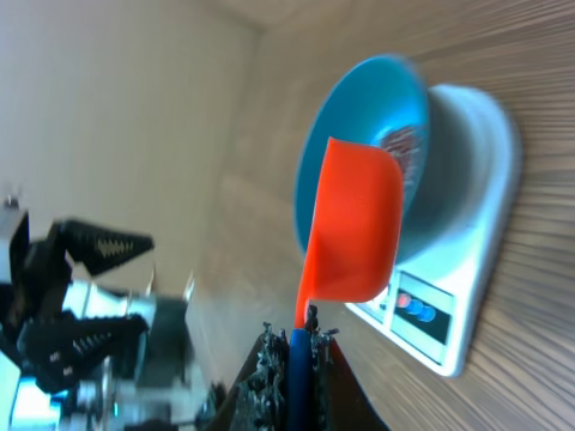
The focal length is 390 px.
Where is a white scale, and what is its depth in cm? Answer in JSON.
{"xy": [423, 310], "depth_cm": 30.7}
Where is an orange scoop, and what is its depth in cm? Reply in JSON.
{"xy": [358, 198], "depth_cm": 13.0}
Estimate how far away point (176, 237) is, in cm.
106.1
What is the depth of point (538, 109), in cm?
27.9
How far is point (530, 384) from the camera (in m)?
0.24
